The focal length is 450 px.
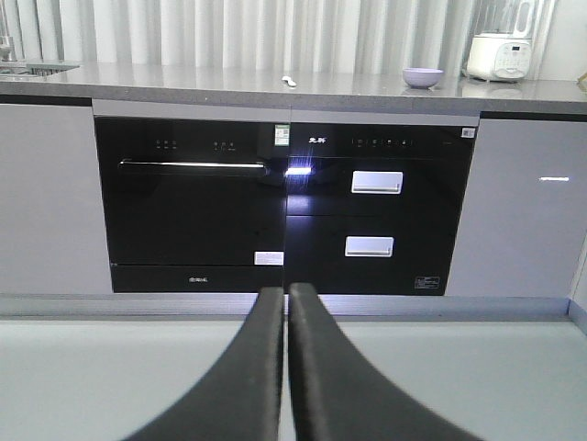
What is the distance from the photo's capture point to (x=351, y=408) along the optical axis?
0.066 metres

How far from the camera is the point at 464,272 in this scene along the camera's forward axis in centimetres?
161.4

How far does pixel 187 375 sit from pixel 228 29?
4.324 feet

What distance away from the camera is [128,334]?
1553 millimetres

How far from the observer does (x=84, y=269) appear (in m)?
1.537

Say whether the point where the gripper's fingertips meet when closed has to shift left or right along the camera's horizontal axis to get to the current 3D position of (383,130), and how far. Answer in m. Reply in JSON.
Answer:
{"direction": "right", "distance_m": 0.311}

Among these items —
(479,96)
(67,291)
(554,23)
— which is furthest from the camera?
(554,23)

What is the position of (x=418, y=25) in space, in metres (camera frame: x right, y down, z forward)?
(0.563, -0.727, 1.897)

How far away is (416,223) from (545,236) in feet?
1.481

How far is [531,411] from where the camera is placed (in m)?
1.294

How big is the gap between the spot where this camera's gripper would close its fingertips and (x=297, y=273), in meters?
1.485

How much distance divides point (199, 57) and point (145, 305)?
101.9cm

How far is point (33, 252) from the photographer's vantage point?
59.13 inches

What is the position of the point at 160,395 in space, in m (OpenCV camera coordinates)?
(-0.351, 0.556, 1.302)

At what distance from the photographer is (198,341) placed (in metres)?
1.528

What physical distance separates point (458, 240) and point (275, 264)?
0.631 meters

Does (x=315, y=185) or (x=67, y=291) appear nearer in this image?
(x=315, y=185)

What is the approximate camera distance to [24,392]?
50.83 inches

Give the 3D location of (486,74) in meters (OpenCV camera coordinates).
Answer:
(0.795, -0.491, 1.788)

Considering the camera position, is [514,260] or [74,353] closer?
[74,353]

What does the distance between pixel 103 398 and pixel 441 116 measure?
128.4 centimetres

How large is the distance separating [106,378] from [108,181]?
590 mm

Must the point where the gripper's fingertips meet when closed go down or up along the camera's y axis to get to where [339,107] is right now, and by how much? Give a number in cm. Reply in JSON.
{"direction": "up", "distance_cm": 30.8}

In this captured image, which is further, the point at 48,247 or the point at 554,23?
the point at 554,23

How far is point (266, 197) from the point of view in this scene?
4.811 ft

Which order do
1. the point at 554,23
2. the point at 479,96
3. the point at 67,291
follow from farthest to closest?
the point at 554,23 → the point at 67,291 → the point at 479,96

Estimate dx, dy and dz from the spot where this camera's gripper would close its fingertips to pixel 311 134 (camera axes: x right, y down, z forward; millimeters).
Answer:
(87, -233, 1276)
